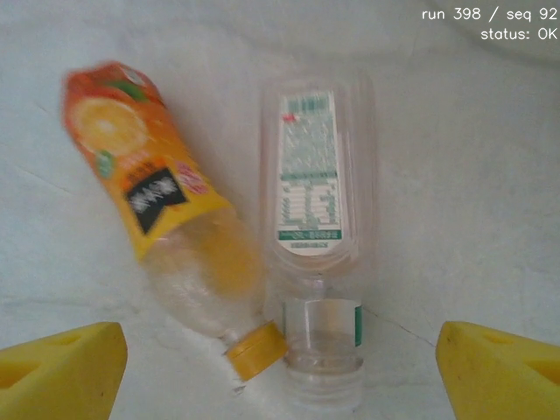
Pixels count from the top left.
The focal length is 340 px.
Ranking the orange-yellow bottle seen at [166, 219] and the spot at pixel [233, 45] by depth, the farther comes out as the spot at pixel [233, 45].
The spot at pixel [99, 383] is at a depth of 3.2 inches.
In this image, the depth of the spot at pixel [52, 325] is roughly 10.2 inches.
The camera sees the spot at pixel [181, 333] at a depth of 9.0 inches.
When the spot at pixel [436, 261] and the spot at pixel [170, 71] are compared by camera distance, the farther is the spot at pixel [170, 71].
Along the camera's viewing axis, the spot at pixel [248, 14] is 9.7 inches out.
